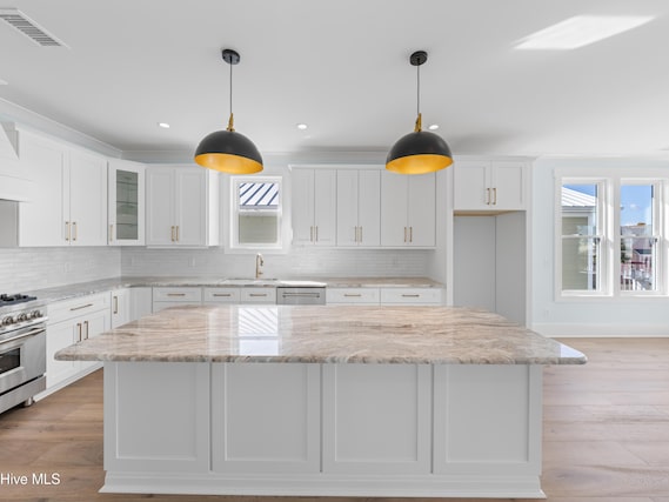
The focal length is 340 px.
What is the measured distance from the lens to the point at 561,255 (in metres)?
5.09

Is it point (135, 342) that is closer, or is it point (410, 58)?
point (135, 342)

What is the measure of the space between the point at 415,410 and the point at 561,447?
1345mm

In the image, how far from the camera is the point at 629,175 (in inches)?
201

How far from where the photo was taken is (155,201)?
14.4 ft

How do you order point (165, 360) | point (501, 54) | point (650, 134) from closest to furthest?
1. point (165, 360)
2. point (501, 54)
3. point (650, 134)

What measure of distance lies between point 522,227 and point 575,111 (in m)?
1.33

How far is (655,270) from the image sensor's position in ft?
17.2

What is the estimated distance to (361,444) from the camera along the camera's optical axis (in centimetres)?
186

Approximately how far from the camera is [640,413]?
9.40ft

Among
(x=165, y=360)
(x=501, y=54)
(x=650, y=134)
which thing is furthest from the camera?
(x=650, y=134)

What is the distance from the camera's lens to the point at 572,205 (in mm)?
5219

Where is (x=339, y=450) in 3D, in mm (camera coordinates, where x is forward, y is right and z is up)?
(1861, 24, -1090)

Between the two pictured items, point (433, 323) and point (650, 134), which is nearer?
point (433, 323)

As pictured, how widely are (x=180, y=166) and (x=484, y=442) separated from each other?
4.35m

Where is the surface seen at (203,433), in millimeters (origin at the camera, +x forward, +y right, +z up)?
(1832, -707, -985)

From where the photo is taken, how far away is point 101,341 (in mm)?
1647

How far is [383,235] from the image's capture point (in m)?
4.48

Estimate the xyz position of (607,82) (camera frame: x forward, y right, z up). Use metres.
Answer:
(2.78, 2.20, 1.36)

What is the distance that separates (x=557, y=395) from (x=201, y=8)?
4.10 m

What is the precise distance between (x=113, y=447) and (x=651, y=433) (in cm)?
363

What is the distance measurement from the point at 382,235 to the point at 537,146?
2.33m

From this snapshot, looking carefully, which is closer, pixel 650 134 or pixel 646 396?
pixel 646 396
